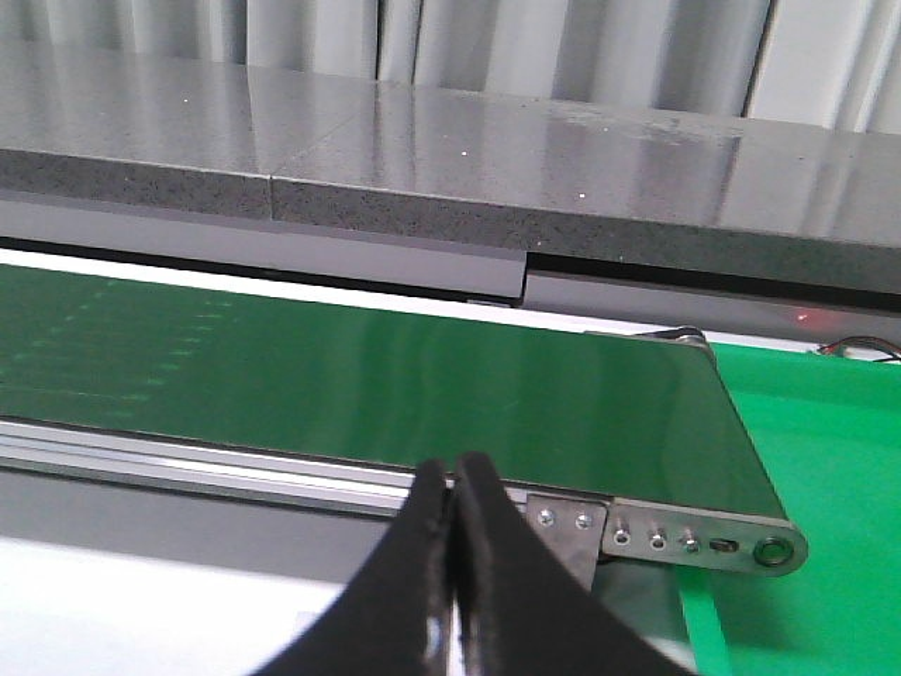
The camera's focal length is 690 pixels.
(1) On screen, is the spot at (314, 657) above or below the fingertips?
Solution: Below
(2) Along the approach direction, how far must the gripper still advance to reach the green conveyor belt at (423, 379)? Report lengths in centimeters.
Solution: ~22.6cm
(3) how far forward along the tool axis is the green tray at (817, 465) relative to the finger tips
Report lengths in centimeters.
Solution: ~27.8cm
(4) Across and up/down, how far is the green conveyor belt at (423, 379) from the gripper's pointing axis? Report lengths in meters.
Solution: 0.017m to the left and 0.083m down
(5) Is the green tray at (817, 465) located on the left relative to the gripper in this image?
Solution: No
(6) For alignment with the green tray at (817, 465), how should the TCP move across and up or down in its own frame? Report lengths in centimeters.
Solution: 22.5cm to the right and 16.4cm down
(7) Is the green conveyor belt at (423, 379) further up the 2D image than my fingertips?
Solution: Yes
